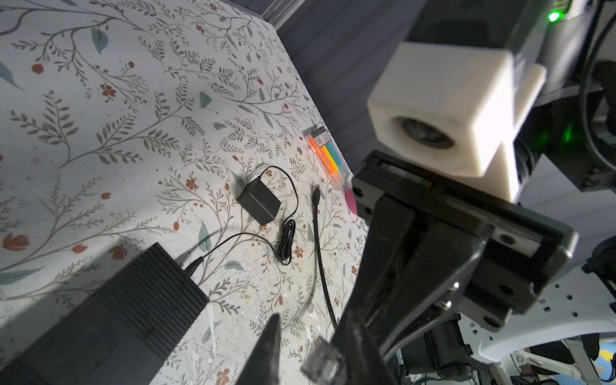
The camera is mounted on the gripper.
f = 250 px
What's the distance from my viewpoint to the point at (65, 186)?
195 millimetres.
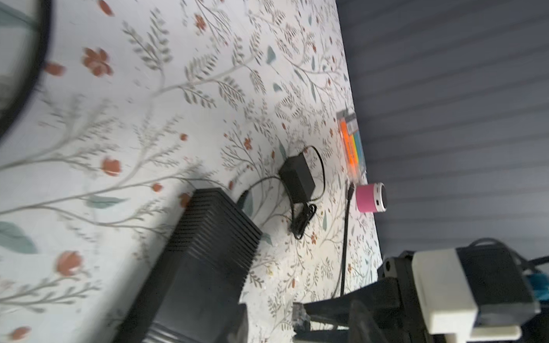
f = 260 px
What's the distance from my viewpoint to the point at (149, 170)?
190 millimetres.
